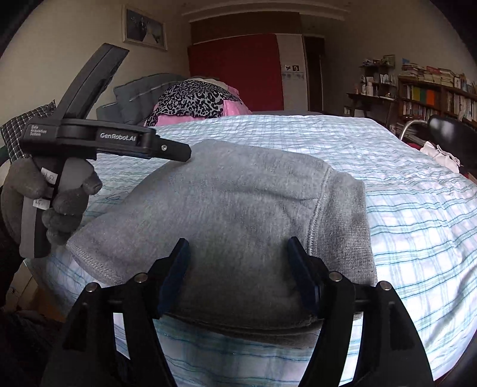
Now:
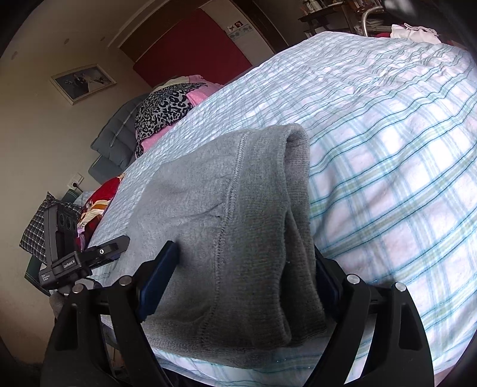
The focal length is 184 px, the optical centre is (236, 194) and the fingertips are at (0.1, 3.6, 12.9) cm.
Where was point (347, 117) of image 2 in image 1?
[382, 192]
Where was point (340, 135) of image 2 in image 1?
[376, 200]
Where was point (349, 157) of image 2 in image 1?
[382, 216]
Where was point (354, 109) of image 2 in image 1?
[387, 189]
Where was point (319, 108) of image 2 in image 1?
[357, 177]
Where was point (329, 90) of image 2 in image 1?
[366, 168]
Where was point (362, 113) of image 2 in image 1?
[392, 194]
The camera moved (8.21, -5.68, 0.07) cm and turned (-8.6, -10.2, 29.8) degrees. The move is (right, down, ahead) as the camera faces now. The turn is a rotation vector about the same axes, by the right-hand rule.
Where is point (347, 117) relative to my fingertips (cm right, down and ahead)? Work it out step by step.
Match in image 1: (382, 192)
Lens distortion: too large to triangulate
Estimated depth ≈ 14.1 cm
Right of the camera ≈ 10.7 cm
Down from the camera ≈ -7.5 cm
Offset = (right, down, depth) − fingertips = (10.7, -7.5, 14.1) − (0.1, 3.6, 12.9) = (10.6, -11.1, 1.2) cm
Is that point where the fingertips would close? no
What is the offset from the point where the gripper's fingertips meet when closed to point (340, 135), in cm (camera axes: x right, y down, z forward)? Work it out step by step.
Match in image 1: (376, 200)
Lens distortion: too large to triangulate
Estimated depth ≈ 13.5 cm
Right of the camera ≈ 9.1 cm
Down from the camera ≈ -5.2 cm
Offset = (right, down, depth) − fingertips = (9.1, -5.2, 13.5) − (0.1, 3.6, 12.9) = (9.0, -8.8, 0.6) cm
Is that point where the fingertips would close? no
